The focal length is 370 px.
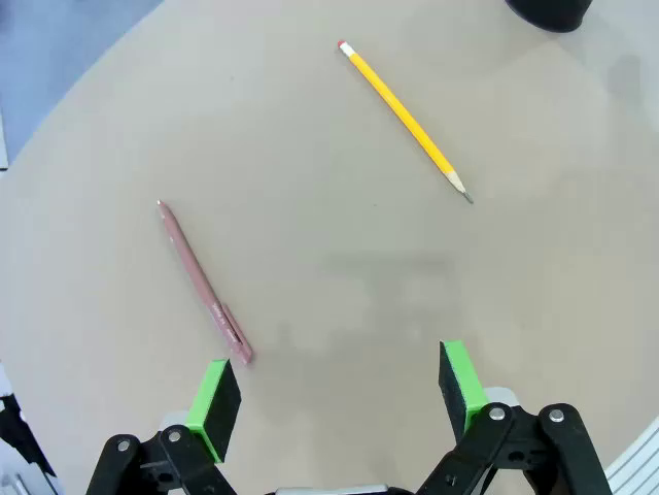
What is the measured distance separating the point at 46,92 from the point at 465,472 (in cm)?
52.1

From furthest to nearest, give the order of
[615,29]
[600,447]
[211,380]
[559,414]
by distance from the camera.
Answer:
[615,29] → [600,447] → [211,380] → [559,414]

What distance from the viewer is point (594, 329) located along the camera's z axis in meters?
0.22

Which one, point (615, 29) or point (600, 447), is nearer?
point (600, 447)

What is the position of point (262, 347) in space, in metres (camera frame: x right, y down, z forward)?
(-0.050, 0.065, 0.257)

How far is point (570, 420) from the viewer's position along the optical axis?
0.262 feet

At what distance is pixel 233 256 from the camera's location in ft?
0.87

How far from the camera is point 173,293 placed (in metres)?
0.27

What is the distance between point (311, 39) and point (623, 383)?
370mm

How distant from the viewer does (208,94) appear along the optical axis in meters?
0.28

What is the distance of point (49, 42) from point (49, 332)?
384mm

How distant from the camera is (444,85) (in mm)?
253

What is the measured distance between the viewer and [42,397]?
28.9cm

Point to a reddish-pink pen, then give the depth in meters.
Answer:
(202,283), 0.266 meters

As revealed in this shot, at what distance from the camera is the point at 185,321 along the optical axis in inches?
10.54

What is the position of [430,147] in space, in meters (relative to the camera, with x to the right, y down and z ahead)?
(0.068, -0.075, 0.247)

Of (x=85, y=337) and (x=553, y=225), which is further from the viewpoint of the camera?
(x=85, y=337)

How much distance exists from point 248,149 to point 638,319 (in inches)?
12.97
